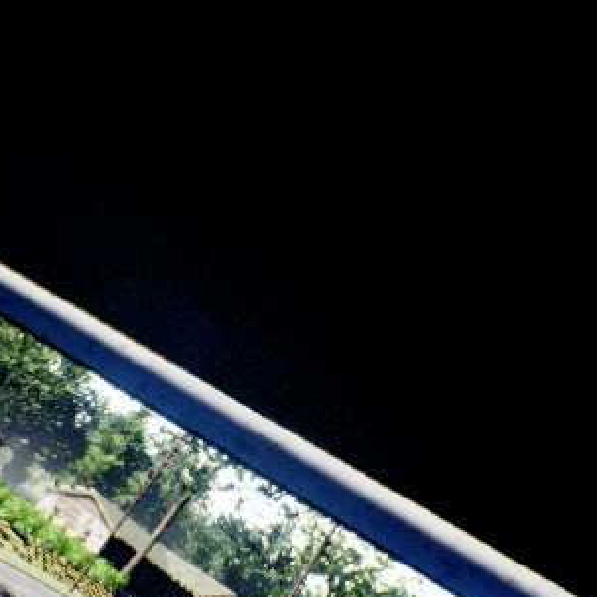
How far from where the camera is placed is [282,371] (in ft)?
10.0

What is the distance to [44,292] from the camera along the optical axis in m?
4.29

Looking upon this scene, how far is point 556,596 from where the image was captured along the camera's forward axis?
317 centimetres

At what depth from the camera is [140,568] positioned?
56627mm

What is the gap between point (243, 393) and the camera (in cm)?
362

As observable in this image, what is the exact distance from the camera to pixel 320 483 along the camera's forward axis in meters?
3.51

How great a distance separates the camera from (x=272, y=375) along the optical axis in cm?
316

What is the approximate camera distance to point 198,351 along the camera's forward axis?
3.51 m

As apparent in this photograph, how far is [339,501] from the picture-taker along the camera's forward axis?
3453 mm
